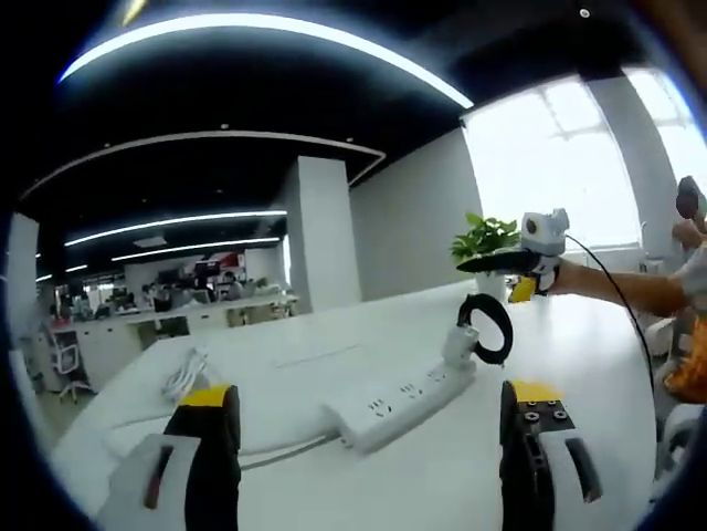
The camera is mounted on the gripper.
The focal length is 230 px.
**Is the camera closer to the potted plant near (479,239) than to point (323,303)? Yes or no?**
Yes

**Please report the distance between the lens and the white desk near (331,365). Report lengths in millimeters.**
428

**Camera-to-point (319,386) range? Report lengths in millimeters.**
341

